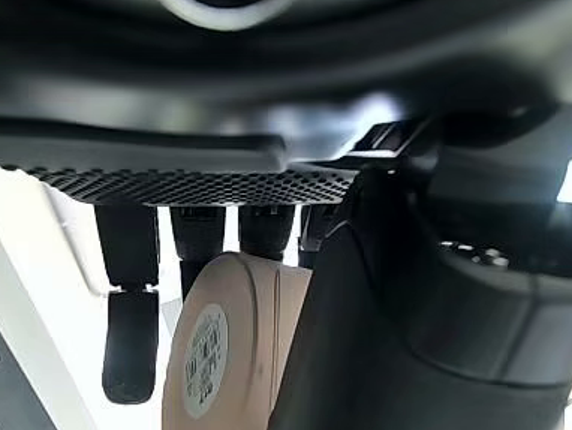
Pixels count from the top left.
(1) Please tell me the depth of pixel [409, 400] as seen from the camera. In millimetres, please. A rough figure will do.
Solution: 67 millimeters
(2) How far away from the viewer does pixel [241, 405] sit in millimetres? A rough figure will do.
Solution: 111 millimeters
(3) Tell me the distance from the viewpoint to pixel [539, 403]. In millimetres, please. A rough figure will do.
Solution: 65 millimeters
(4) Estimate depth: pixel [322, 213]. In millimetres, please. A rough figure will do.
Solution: 143 millimeters
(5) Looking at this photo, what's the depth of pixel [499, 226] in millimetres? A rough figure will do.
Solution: 67 millimeters
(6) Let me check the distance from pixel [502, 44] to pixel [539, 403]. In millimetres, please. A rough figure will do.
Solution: 47 millimeters
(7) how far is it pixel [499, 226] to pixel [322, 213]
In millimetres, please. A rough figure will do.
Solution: 78 millimeters
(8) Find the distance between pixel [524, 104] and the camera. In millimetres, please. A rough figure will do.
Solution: 60 millimeters
